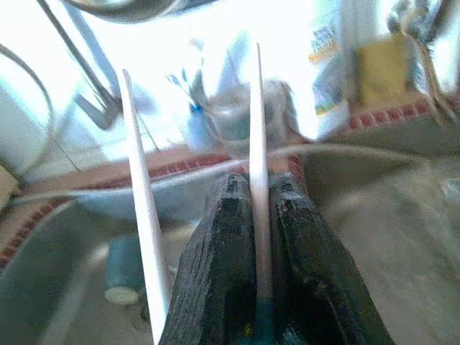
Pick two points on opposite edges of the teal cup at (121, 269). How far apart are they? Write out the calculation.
Real span ≈ 12.1 cm
Edge pixels: (118, 236), (126, 305)
Span in the image = √((126 - 118)² + (305 - 236)²) = 69 px
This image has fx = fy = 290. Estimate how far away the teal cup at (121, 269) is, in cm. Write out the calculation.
Distance = focal length × real span / span in the image = 290 × 12.1 / 69 = 50.9 cm
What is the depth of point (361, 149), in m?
0.439
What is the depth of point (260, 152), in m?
0.100
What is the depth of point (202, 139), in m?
0.475
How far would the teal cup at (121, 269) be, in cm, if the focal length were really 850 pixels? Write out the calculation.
Distance = focal length × real span / span in the image = 850 × 12.1 / 69 = 149.1 cm
